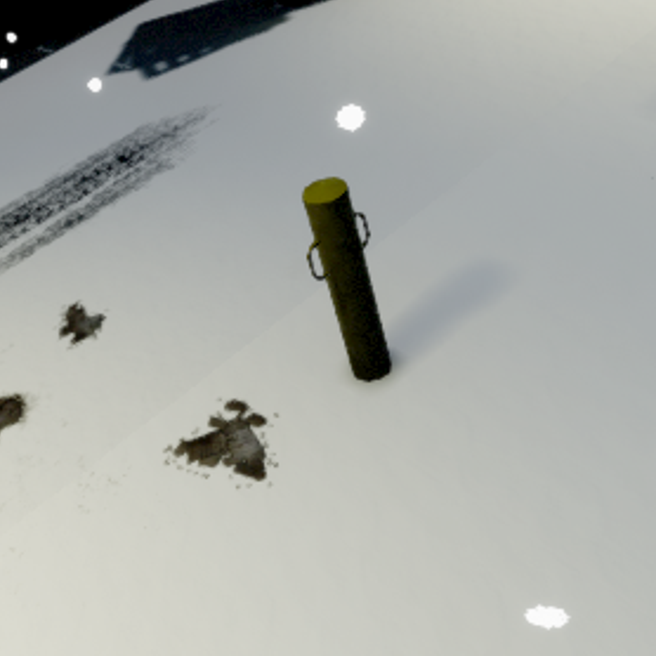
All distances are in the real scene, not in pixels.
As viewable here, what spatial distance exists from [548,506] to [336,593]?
0.96 m

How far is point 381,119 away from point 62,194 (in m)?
3.16

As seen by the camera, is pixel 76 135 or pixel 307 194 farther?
pixel 76 135

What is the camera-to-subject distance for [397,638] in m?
3.13

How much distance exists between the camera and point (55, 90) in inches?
380

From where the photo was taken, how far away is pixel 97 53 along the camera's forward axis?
34.3 feet

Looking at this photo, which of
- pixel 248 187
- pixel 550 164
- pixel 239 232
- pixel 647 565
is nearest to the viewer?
pixel 647 565

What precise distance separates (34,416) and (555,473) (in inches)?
122

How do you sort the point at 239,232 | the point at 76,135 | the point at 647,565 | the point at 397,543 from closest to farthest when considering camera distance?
the point at 647,565 → the point at 397,543 → the point at 239,232 → the point at 76,135

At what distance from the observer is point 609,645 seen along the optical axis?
118 inches

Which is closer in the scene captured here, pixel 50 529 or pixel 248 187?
pixel 50 529

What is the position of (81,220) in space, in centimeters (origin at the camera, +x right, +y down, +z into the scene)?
(-229, -100, 665)

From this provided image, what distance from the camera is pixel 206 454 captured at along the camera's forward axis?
13.2 feet

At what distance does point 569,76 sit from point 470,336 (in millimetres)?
3288

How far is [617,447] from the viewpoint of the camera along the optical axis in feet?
11.8

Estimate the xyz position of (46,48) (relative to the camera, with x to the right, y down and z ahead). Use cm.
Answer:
(-460, -459, 1142)

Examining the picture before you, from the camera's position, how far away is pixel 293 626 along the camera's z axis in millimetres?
3227

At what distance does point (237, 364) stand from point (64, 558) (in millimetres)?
1453

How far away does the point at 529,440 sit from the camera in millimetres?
3719

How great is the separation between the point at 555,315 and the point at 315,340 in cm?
128

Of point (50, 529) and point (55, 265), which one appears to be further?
point (55, 265)

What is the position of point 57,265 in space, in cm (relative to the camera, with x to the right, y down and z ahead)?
(-232, -54, 614)

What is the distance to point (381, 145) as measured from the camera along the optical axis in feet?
20.9
